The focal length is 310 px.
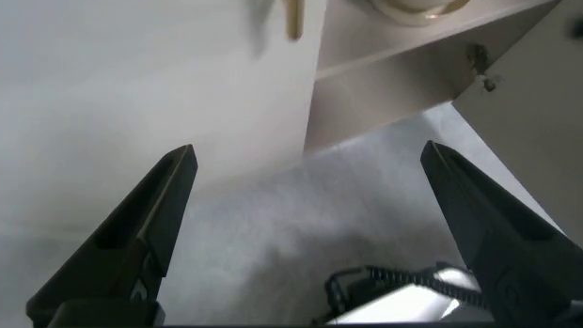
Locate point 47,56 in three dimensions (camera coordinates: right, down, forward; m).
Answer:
(-0.140, -0.061, 0.175)

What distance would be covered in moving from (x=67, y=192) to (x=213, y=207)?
1.196ft

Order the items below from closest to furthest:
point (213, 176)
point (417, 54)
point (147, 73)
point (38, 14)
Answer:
point (38, 14) → point (147, 73) → point (213, 176) → point (417, 54)

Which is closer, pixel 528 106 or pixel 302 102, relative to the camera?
pixel 302 102

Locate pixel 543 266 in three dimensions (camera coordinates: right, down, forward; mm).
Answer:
(56, 23, 69)

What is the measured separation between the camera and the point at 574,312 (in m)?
0.062

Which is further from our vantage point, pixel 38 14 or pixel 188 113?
pixel 188 113

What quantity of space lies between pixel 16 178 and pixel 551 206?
2.615 feet

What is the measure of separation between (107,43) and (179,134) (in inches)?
5.89

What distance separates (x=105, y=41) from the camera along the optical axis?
0.182 metres

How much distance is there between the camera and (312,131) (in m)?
0.623

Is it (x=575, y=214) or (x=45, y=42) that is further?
(x=575, y=214)

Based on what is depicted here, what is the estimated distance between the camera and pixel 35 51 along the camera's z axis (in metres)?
0.169

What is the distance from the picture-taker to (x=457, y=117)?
2.496ft

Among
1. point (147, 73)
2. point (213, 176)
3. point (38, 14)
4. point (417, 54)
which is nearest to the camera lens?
point (38, 14)

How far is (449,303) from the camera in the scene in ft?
1.551

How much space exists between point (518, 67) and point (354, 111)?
0.277 metres

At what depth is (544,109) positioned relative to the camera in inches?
19.23

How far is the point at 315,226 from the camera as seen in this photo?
2.277 ft

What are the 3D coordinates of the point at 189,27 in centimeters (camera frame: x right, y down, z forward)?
(-6.6, -8.8, 19.9)

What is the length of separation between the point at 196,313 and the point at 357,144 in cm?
52.2

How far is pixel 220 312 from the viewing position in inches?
25.67

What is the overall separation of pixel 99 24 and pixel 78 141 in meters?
0.137
